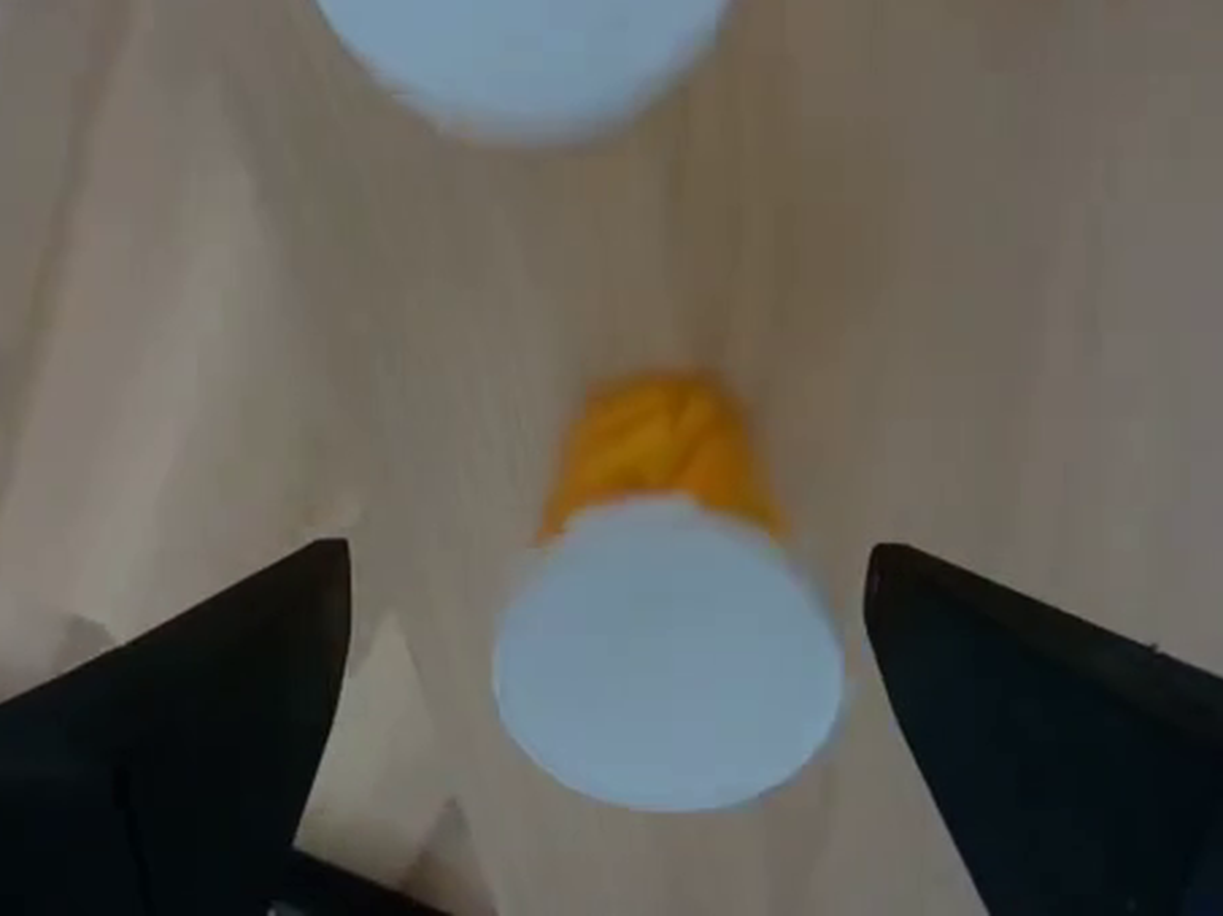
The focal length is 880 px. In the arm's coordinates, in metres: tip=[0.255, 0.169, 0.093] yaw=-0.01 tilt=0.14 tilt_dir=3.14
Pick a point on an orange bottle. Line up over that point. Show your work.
Orange bottle: at (665, 630)
Where the gripper would land: (629, 590)
Gap right in the image ≈ 0.004 m
Gap up in the image ≈ -0.004 m
Image right, in the arm's axes = (cos(yaw), sin(yaw)) = (cos(-0.01), sin(-0.01)) = (1.000, -0.010)
Image up, in the arm's axes = (-sin(yaw), cos(yaw)) = (0.010, 1.000)
Move = gap right · image right + gap up · image up = 0.004 · (1.000, -0.010) + (-0.004) · (0.010, 1.000) = (0.004, -0.004) m
Target = tip + move = (0.255, 0.169) + (0.004, -0.004) = (0.259, 0.165) m
Length of the move = √(0.004² + (-0.004)²) = 0.006 m
Lined up to begin with (within 0.02 m)? 0.006 < 0.02, so yes
